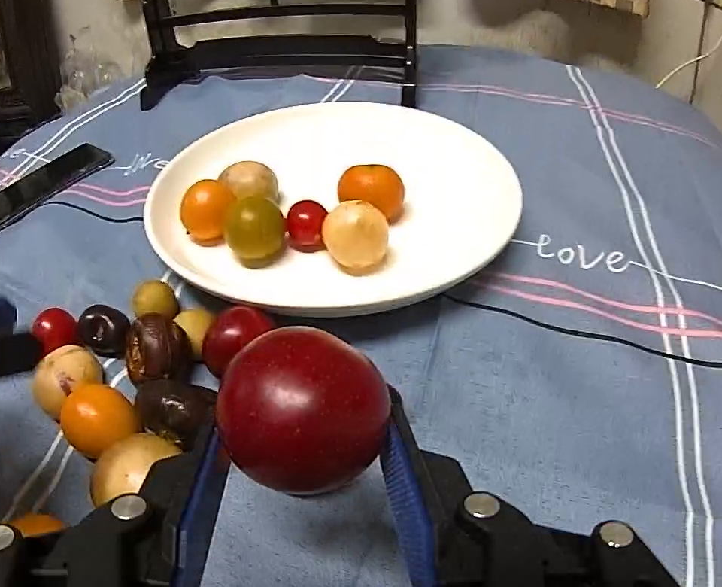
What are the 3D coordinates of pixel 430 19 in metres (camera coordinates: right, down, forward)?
(0.192, -0.687, 1.011)

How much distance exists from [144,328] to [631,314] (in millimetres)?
271

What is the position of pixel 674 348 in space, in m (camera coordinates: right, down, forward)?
(0.185, 0.030, 0.224)

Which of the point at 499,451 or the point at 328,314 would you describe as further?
the point at 328,314

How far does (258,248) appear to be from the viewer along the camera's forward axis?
264 millimetres

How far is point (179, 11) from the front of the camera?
1.130m

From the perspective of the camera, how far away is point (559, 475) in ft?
0.594

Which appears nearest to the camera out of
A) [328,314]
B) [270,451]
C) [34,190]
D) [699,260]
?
[270,451]

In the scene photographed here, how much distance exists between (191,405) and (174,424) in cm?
1.0

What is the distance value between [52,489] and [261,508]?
10.5 cm

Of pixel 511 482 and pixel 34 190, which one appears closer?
pixel 511 482

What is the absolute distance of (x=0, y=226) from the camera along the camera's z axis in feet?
1.077

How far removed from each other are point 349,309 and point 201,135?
30.3 cm

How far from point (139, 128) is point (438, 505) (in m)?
0.528

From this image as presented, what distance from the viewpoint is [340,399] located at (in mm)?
95

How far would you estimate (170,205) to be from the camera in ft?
0.994

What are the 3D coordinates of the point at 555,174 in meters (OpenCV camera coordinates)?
(0.167, -0.100, 0.360)

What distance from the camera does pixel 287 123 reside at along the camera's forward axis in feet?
1.264

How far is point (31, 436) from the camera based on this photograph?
0.189 meters

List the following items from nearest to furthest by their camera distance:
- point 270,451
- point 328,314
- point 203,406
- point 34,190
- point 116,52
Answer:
1. point 270,451
2. point 203,406
3. point 328,314
4. point 34,190
5. point 116,52

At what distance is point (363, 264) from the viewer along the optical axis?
0.264 m

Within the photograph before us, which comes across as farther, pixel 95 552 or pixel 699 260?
pixel 699 260

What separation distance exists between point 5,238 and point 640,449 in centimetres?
48.7
